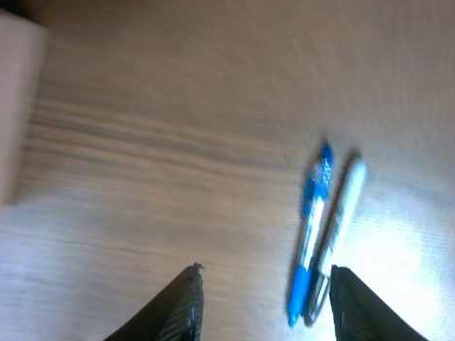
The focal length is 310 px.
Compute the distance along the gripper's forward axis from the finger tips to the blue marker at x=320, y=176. 4.8in
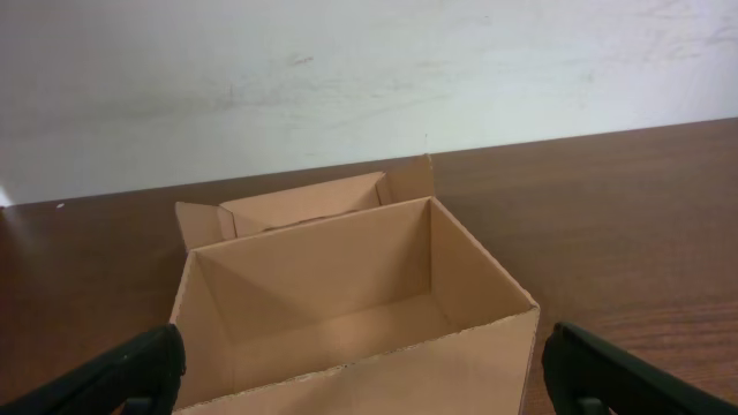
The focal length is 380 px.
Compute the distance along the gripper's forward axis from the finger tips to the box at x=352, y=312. 7.4in
